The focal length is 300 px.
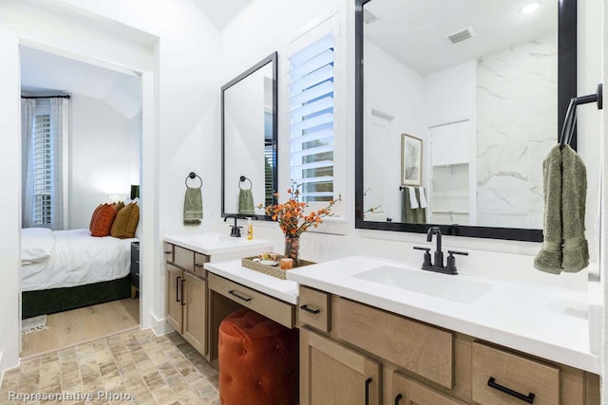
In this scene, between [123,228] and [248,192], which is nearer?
[248,192]

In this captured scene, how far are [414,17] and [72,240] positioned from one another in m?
3.96

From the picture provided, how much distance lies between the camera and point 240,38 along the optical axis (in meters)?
2.62

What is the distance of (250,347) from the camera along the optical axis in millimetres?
1475

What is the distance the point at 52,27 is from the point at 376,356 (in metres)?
3.06

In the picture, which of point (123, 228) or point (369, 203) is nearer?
point (369, 203)

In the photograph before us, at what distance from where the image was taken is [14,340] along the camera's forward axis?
2.05 m

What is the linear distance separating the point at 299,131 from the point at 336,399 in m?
1.55

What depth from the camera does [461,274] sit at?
4.00 ft

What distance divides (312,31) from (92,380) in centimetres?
265

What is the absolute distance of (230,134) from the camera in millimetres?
2742

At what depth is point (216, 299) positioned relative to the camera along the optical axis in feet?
6.38

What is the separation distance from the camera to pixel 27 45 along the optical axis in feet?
7.07

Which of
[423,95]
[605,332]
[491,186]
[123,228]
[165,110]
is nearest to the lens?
[605,332]

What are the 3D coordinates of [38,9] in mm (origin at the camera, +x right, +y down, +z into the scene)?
(-1940, -1409, 2164)

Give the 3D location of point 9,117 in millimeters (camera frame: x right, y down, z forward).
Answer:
(-2000, -582, 2016)

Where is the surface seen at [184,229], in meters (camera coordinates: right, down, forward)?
(-1.09, 0.24, 2.70)

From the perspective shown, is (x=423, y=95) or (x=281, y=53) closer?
(x=423, y=95)

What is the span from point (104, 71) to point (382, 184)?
464 centimetres

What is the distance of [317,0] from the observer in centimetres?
190

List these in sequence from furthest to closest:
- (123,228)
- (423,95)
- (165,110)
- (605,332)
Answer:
(123,228) > (165,110) > (423,95) > (605,332)

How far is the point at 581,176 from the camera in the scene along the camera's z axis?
30.6 inches

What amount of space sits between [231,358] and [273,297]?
1.42ft
